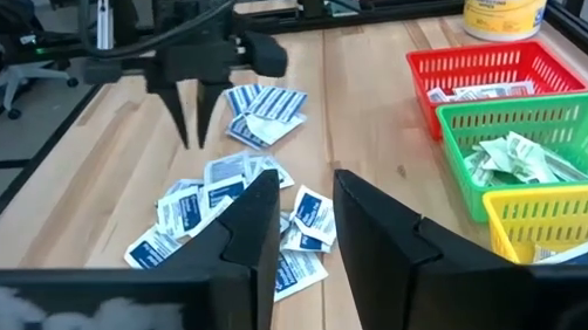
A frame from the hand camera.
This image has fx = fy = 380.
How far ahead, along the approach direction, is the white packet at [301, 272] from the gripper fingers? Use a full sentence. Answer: Projected onto the approach axis, the distance from the fingertips to the white packet at [301, 272] comes to 6 inches.
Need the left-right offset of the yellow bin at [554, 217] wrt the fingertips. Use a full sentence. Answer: Compared with the fingertips, the yellow bin at [554, 217] sits off to the side by 8 inches right.
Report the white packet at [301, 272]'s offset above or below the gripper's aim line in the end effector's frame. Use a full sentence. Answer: The up/down offset of the white packet at [301, 272] from the tool axis, in the gripper frame, is 7 inches down.
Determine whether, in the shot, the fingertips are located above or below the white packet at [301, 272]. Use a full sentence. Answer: In the shot, the fingertips are above the white packet at [301, 272].
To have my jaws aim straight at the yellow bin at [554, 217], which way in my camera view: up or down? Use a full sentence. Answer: Going by the hand-eye camera, the hand must shift toward the yellow bin at [554, 217] down.
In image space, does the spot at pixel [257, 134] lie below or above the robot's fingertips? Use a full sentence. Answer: The spot at pixel [257, 134] appears above the robot's fingertips in the frame.
